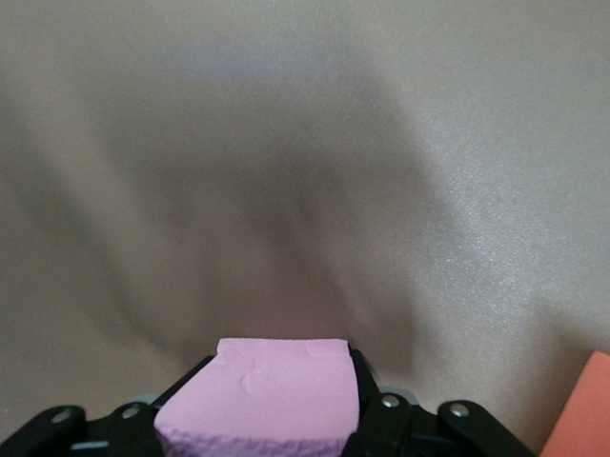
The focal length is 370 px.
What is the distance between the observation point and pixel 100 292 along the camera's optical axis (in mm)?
168

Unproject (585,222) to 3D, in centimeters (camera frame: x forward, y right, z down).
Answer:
(12.9, 9.8, -0.3)

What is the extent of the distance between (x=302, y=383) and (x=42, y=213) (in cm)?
14.2

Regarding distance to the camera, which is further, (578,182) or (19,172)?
(19,172)

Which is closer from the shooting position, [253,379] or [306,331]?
[253,379]

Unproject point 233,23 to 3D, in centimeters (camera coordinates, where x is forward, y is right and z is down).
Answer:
(14.3, -2.9, -8.1)

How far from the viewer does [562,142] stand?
5.02 inches

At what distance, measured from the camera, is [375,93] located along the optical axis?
137 mm

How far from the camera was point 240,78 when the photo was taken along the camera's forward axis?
0.145 meters

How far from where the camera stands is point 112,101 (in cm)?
15.5

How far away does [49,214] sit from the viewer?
0.168 meters

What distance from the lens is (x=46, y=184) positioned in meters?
0.166

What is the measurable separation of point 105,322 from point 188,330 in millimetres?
42

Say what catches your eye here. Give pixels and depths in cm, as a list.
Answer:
- pink block (262,391): 11.7 cm

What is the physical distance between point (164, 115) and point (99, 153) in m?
0.035

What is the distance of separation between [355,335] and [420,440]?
2.00 inches

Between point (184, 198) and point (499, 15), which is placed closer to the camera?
point (499, 15)

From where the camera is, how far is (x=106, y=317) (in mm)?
169
